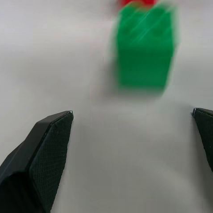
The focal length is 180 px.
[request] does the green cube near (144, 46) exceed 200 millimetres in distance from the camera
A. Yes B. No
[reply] B. No
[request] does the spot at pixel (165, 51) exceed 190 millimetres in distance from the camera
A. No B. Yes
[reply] A. No
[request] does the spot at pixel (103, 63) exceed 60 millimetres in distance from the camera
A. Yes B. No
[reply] A. Yes
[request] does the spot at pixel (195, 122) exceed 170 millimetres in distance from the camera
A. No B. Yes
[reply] A. No
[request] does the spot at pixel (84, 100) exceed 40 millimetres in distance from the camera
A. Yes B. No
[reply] A. Yes
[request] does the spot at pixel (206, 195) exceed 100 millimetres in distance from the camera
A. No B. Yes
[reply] A. No
